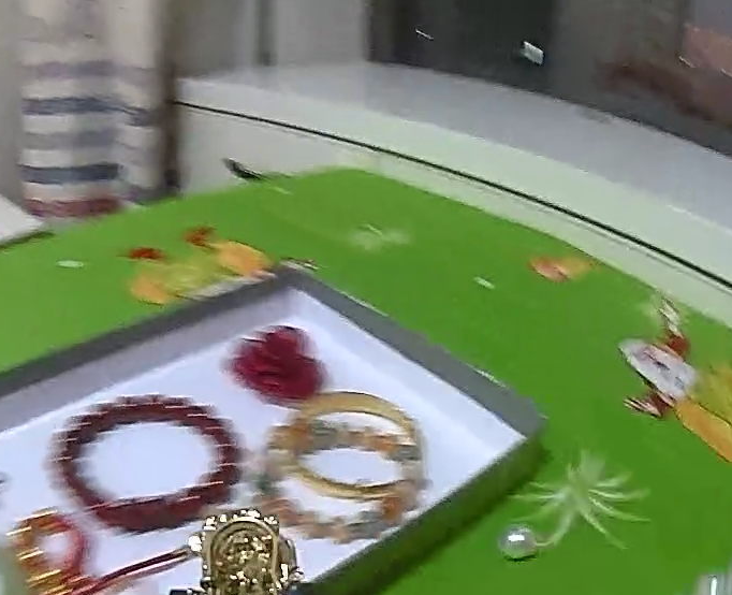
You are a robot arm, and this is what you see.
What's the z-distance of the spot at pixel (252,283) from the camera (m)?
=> Somewhere near 0.354 m.
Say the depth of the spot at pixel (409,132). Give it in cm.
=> I'd say 65.0 cm.
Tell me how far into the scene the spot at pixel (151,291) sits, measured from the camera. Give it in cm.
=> Approximately 41.0 cm.
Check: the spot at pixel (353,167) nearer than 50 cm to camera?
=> No.
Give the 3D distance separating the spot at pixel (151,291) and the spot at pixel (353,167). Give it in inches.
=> About 14.3 in apart.
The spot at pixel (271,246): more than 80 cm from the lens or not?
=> No.
